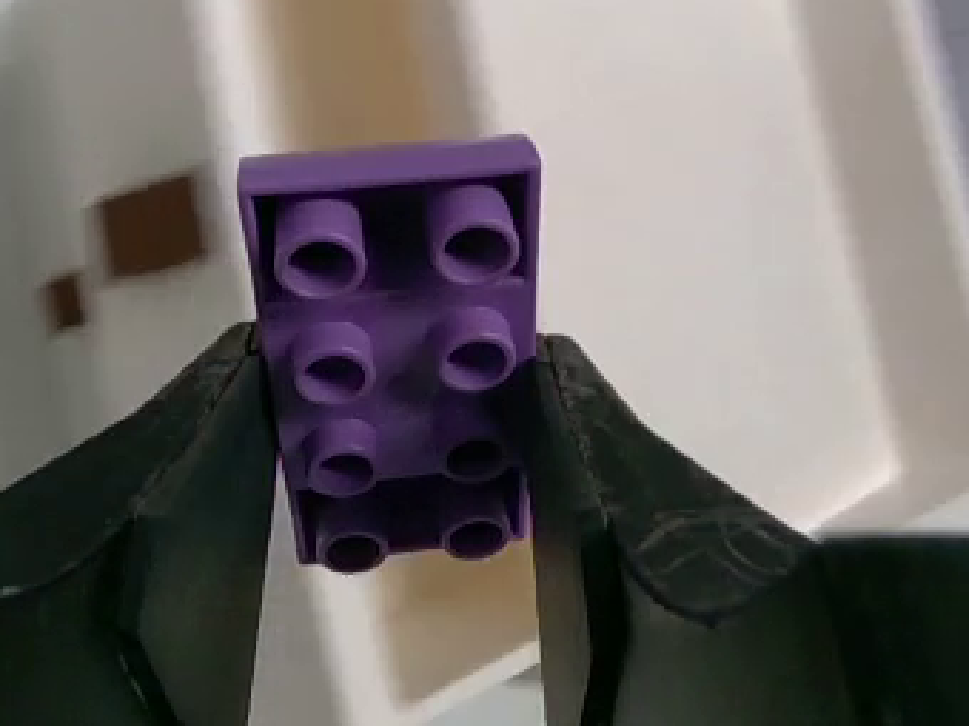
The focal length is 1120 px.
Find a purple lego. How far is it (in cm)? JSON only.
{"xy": [394, 254], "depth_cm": 12.6}
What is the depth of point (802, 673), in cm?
4.2
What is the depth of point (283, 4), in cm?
32.3
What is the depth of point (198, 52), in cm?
25.2
